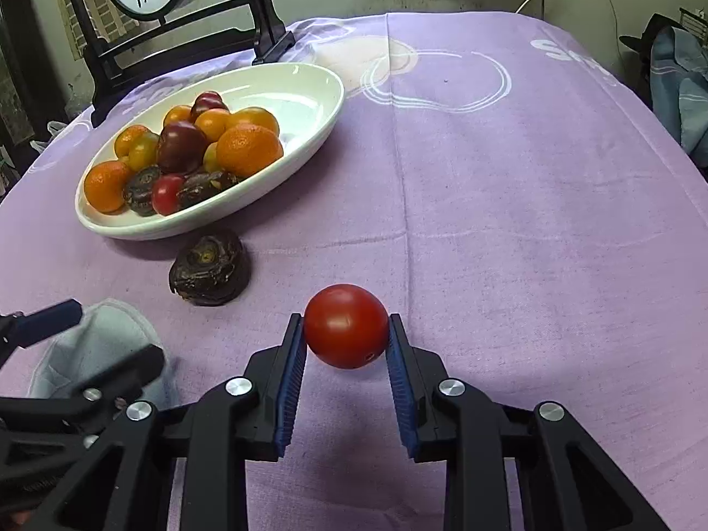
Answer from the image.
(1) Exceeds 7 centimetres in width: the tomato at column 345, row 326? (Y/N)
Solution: N
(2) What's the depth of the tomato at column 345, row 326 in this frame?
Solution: ~10.5 centimetres
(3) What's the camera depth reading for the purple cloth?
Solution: ~18.8 centimetres
